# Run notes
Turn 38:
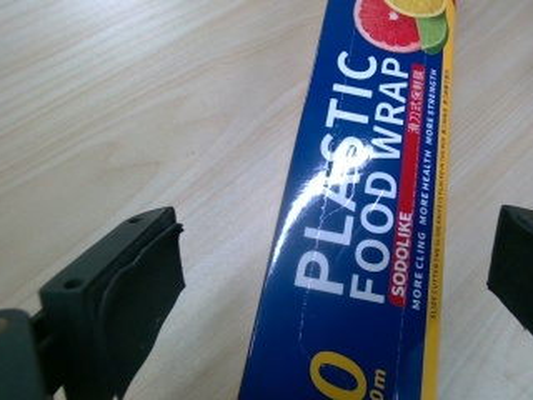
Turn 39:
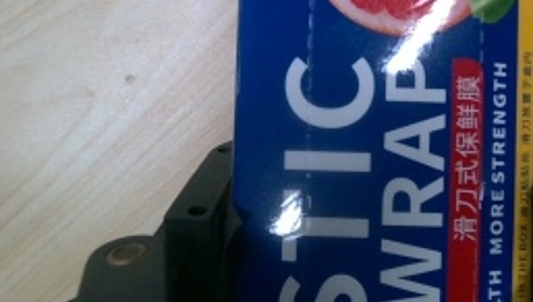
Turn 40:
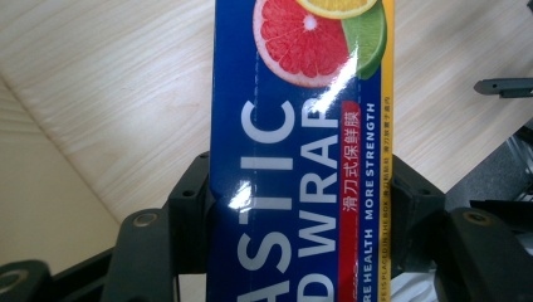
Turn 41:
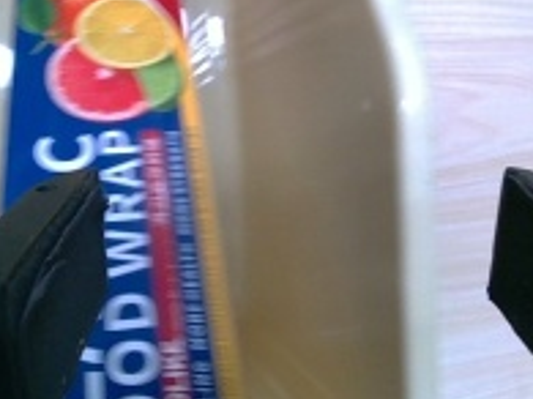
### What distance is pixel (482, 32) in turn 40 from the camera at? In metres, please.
around 0.31 m

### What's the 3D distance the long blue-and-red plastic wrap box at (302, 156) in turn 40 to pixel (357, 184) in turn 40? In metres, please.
around 0.02 m

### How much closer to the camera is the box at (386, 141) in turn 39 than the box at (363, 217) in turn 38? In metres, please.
0.03 m

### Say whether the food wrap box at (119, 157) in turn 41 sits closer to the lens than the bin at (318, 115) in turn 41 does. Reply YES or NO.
YES

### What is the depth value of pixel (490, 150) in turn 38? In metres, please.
around 0.17 m

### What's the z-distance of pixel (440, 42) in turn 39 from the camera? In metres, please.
around 0.07 m

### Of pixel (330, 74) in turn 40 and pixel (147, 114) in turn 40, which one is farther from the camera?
pixel (147, 114) in turn 40

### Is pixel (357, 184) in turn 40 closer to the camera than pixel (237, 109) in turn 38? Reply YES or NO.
YES

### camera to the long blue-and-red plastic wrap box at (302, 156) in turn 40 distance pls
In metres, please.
around 0.08 m

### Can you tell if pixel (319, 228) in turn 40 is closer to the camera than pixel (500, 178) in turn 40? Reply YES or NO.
YES

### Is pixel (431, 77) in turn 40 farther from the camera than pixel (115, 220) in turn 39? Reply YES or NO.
YES

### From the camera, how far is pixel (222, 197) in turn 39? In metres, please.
around 0.08 m

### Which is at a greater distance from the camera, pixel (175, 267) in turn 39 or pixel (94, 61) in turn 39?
pixel (94, 61) in turn 39

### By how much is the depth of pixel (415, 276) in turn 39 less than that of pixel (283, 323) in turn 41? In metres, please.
0.17 m

